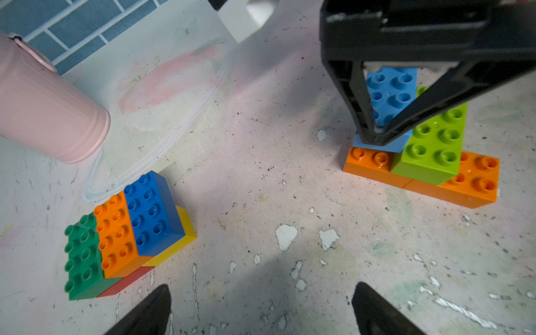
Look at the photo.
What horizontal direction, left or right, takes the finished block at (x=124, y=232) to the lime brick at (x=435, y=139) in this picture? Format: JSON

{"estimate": "right"}

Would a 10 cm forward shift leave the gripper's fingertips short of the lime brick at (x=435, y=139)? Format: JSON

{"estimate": false}

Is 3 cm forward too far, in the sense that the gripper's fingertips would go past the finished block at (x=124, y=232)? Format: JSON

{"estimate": false}

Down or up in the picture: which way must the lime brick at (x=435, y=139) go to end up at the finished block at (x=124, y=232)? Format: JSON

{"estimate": "down"}

